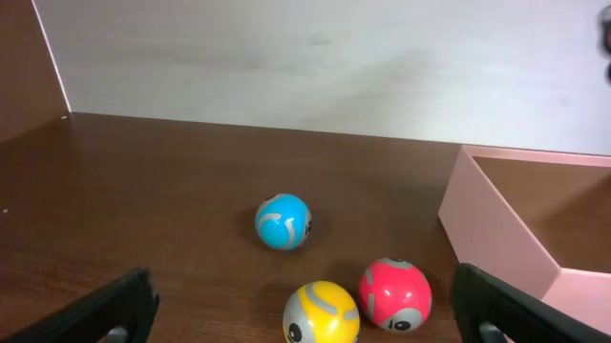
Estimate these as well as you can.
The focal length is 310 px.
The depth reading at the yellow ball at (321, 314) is 0.221 m.
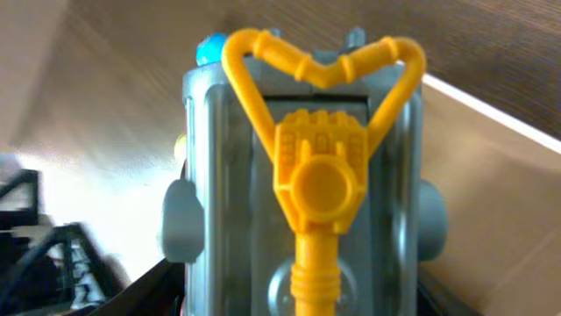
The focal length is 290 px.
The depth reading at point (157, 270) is 0.075 m.
